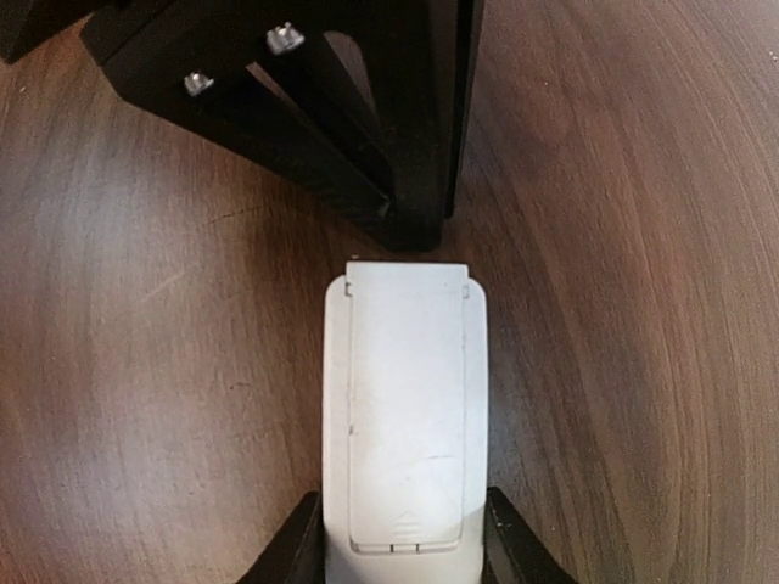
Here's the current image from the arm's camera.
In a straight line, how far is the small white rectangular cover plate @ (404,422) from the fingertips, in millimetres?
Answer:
29 millimetres
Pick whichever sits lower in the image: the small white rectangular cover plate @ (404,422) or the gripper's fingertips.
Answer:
the gripper's fingertips
